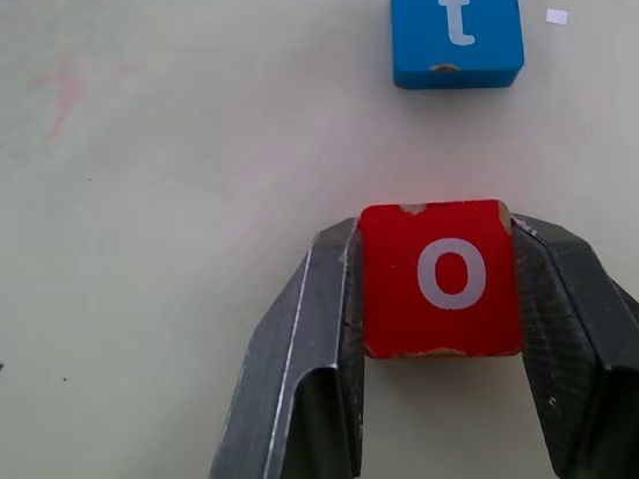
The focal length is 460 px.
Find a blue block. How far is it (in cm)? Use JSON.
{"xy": [454, 9], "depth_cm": 10.7}
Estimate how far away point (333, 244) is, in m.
0.09
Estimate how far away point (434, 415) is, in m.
0.08
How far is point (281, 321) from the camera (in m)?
0.07
